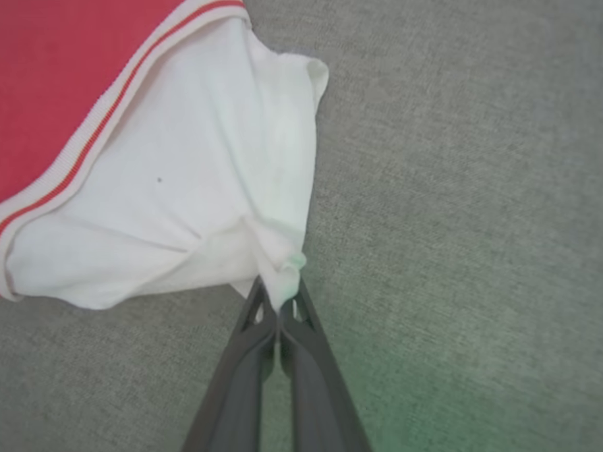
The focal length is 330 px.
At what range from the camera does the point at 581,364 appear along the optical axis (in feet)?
0.35

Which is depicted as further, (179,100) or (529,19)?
(529,19)

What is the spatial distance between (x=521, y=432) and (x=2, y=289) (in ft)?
0.57

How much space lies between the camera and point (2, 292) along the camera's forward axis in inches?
4.02

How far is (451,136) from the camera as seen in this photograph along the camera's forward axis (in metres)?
0.13

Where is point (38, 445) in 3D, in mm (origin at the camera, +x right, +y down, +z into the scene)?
(-92, 77, 103)

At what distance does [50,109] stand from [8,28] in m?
0.06

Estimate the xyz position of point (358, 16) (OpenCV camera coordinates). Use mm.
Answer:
(24, -91, 143)

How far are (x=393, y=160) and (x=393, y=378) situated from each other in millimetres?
74

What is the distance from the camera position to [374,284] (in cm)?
11.2

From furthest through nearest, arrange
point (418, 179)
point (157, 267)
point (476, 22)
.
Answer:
point (476, 22), point (418, 179), point (157, 267)

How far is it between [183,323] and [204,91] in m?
0.08

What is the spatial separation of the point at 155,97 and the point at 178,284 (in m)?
0.07

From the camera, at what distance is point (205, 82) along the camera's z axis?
0.379 ft

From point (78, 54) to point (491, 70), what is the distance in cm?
16.8

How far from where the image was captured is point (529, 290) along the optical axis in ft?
0.37

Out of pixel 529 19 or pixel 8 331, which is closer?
pixel 8 331

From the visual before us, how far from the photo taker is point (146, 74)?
0.12m

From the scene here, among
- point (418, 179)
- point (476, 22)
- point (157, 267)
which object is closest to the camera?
point (157, 267)

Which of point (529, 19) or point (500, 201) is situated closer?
point (500, 201)

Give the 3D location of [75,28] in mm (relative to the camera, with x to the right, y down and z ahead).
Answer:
(-96, -85, 127)

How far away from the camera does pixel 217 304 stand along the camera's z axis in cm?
11.1

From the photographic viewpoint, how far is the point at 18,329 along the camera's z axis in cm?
11.3
